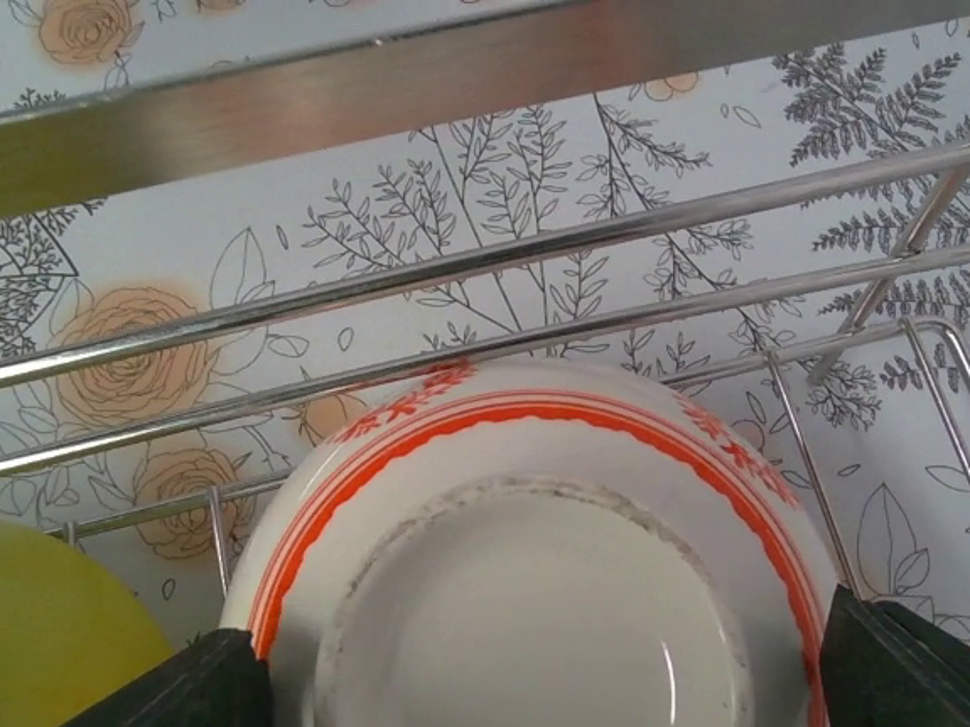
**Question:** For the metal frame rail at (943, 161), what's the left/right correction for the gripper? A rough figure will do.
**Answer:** right: 6 cm

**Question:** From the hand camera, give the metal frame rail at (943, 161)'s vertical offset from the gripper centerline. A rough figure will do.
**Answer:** up: 6 cm

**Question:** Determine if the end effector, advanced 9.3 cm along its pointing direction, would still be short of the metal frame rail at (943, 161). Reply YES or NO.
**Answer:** NO

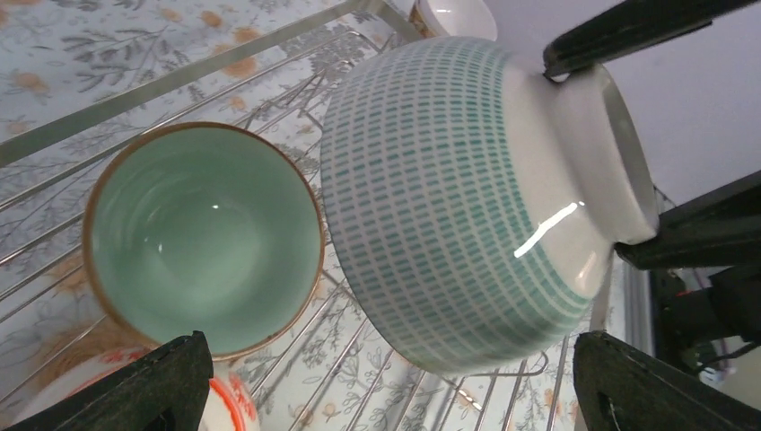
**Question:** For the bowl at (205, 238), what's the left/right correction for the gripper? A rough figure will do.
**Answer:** left: 11 cm

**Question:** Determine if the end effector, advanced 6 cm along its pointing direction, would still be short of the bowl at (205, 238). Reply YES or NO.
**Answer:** YES

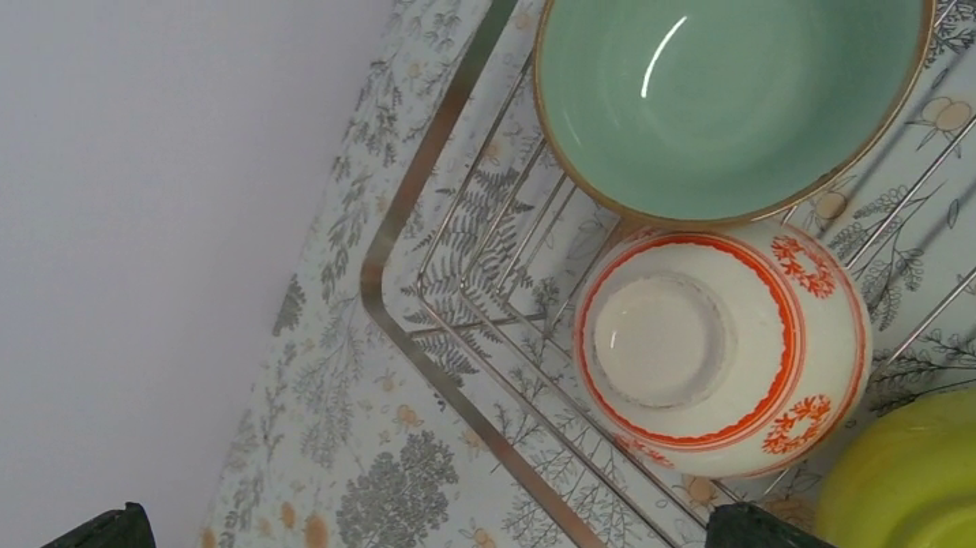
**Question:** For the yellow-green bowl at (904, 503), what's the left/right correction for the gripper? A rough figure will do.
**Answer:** right: 14 cm

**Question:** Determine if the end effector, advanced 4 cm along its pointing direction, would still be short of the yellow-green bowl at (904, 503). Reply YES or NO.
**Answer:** YES

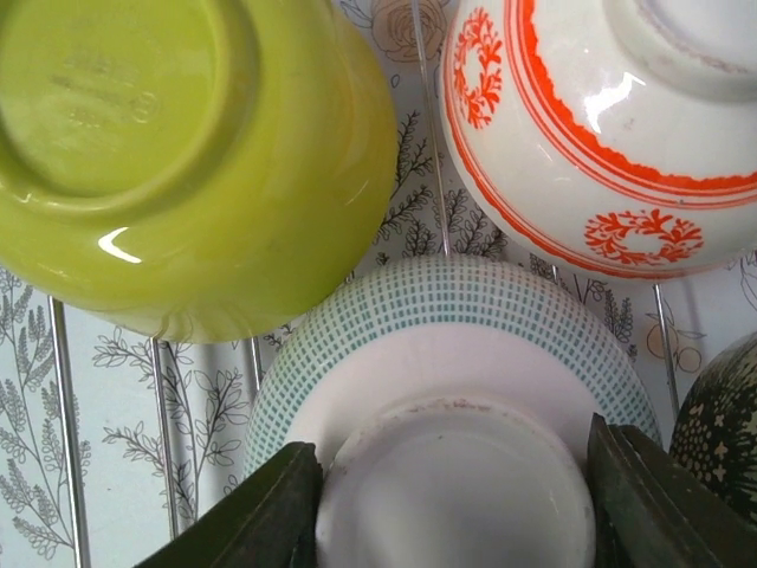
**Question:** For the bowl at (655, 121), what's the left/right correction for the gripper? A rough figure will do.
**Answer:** right: 4 cm

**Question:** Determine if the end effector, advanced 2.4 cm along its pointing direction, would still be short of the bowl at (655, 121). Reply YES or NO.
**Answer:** YES

